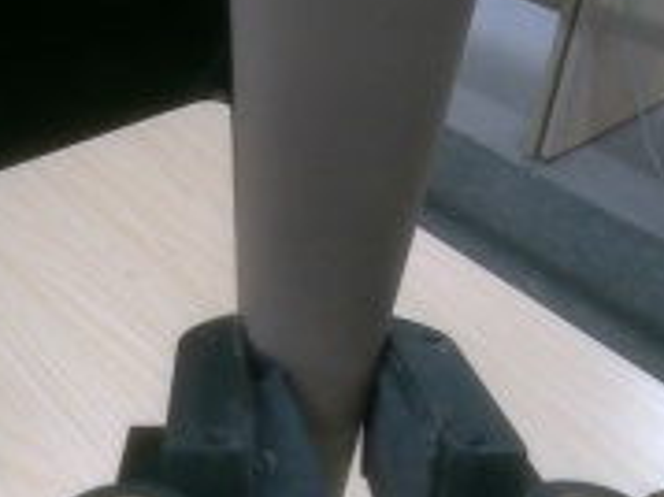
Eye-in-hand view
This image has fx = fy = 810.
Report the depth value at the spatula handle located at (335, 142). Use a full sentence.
Seen from the camera, the spatula handle located at (335, 142) lies at a depth of 2.8 inches.
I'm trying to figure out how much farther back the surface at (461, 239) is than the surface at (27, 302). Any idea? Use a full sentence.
The difference in camera distance, the surface at (461, 239) minus the surface at (27, 302), is 47.3 inches.
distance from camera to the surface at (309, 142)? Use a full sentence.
In this image, the depth of the surface at (309, 142) is roughly 2.9 inches.
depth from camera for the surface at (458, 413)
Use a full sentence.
The depth of the surface at (458, 413) is 3.2 inches.
